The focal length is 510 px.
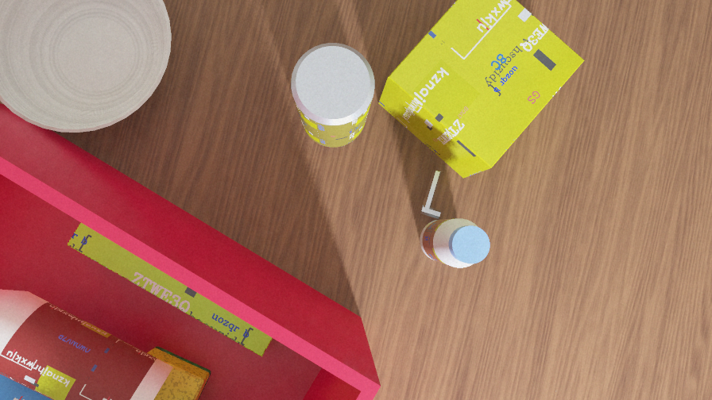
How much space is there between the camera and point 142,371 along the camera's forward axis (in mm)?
399

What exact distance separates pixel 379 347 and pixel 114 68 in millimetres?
384

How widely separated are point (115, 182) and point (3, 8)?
21.0 cm

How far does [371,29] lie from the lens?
1.734 feet

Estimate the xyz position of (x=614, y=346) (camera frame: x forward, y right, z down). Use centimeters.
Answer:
(52.3, 26.3, 14.9)

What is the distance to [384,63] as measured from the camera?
527 mm

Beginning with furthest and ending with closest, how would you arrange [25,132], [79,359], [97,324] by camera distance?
1. [97,324]
2. [25,132]
3. [79,359]

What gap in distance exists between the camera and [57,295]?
500 mm

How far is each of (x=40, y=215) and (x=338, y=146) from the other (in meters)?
0.300

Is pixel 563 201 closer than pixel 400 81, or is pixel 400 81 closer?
pixel 400 81

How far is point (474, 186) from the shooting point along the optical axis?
525mm

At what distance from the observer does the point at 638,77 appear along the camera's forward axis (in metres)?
0.538

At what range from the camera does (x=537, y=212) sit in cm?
52.6

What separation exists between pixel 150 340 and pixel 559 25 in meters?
0.524

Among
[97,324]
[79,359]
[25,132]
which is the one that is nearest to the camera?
[79,359]

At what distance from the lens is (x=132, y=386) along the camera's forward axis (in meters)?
0.390

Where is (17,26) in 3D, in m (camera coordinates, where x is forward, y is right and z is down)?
(0.491, -0.323, -0.166)

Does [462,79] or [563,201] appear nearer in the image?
[462,79]

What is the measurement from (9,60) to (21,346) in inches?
10.87

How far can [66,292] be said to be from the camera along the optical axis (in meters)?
0.500

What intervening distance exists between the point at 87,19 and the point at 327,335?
406 mm

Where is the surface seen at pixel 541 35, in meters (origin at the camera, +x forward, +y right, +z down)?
(0.437, 0.158, -0.140)
